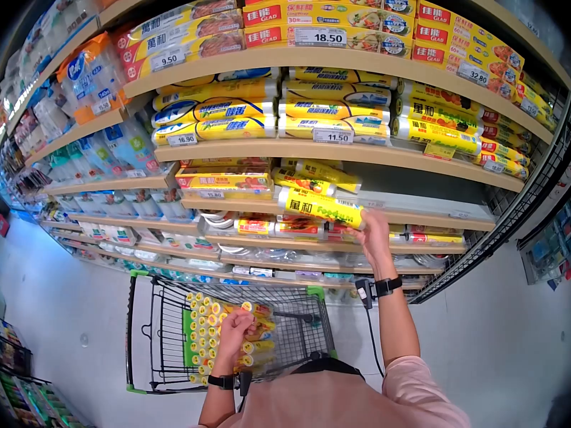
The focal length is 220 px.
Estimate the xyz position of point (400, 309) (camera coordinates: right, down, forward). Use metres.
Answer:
(0.242, 0.199, 0.386)

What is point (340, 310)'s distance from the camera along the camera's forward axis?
1.480 metres

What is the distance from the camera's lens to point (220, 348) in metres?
0.423

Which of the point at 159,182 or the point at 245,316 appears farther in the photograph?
the point at 159,182

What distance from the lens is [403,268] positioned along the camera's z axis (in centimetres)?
101.0

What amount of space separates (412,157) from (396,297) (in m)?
0.339

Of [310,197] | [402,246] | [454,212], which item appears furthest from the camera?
[402,246]

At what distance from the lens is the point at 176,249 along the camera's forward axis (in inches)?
43.26

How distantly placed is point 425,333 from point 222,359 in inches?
72.10

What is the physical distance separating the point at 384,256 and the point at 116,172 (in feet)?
2.998

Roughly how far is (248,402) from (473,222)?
2.866 feet

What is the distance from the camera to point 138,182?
68.7 centimetres

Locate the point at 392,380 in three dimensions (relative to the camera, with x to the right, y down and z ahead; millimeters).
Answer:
(190, 292, 274)

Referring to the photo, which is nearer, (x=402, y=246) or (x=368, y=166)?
(x=368, y=166)

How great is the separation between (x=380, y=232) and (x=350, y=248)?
1.427ft

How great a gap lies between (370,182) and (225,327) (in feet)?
1.915

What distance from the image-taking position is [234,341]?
1.419 feet

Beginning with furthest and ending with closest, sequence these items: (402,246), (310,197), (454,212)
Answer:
(402,246), (454,212), (310,197)

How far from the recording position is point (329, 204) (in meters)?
0.486

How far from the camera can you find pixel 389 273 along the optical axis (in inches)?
16.94

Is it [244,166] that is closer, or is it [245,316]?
[245,316]

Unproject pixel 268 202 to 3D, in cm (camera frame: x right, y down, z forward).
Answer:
(-5.3, -3.7, 68.9)

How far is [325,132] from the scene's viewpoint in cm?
46.7
